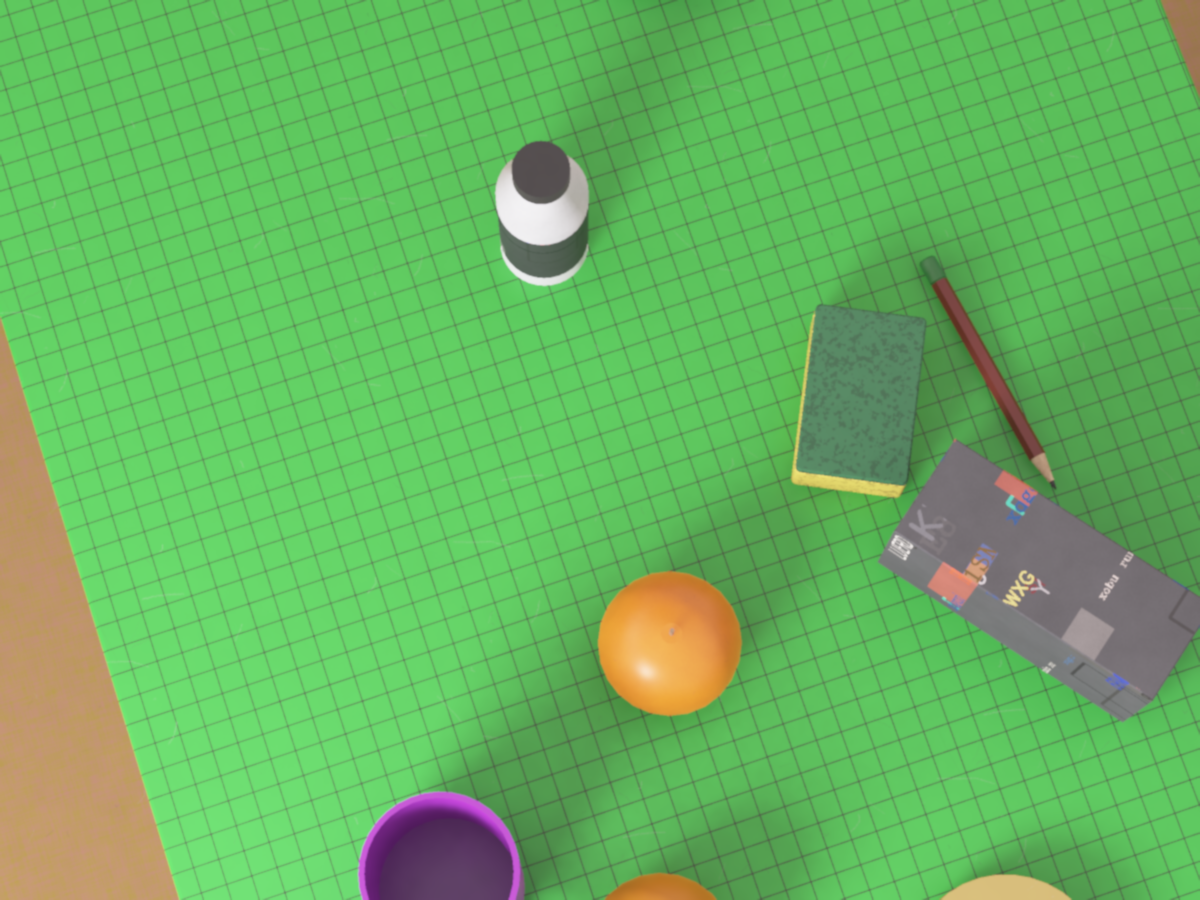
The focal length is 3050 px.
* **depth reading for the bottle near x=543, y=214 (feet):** 5
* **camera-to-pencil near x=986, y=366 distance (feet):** 5
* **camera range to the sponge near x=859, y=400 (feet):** 5
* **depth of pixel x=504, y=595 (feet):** 5
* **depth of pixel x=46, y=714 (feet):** 8
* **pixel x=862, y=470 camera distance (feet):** 5
